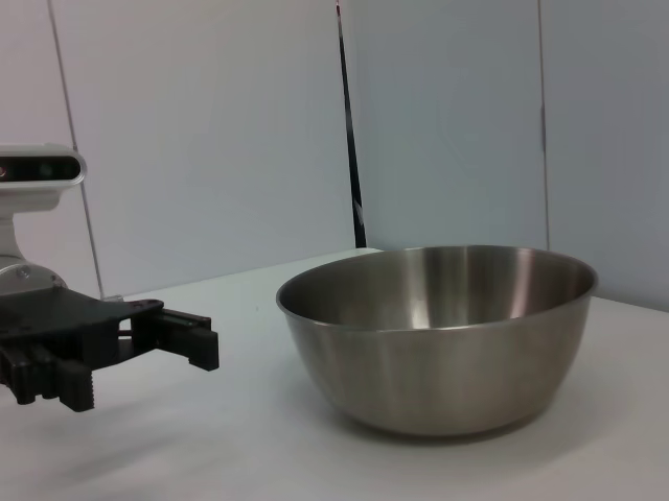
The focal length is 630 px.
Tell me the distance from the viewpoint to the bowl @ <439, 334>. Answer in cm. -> ~34.9 centimetres.
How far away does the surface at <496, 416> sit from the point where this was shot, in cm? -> ~38.6 centimetres.
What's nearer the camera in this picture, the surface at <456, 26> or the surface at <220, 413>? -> The surface at <220, 413>.
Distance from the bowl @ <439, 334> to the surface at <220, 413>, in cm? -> ~21.2 centimetres.
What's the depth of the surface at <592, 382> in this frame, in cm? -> ~47.9 centimetres.
